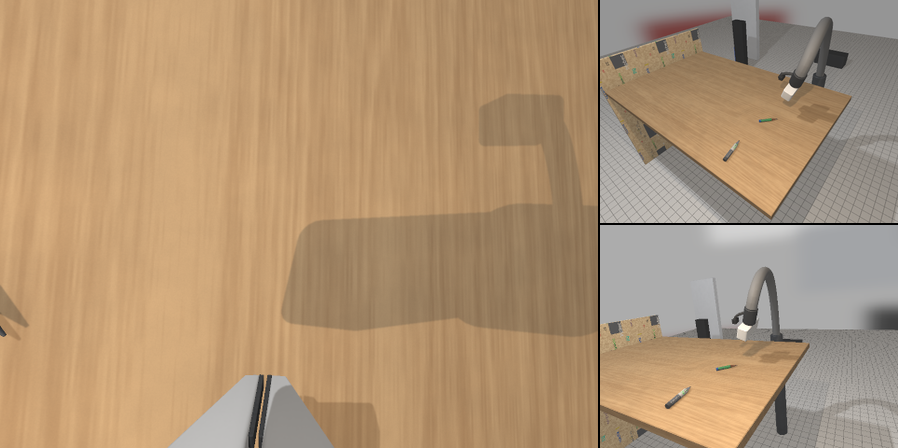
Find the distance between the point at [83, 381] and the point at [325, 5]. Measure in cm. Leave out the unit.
27
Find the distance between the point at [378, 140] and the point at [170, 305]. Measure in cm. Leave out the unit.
17
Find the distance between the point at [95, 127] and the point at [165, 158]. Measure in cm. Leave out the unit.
4
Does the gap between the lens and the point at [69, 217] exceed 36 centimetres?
nope
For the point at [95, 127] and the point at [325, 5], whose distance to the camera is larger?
point at [325, 5]
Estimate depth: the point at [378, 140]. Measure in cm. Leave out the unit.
22
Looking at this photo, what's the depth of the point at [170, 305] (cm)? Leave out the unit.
17
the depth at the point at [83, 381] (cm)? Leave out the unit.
16
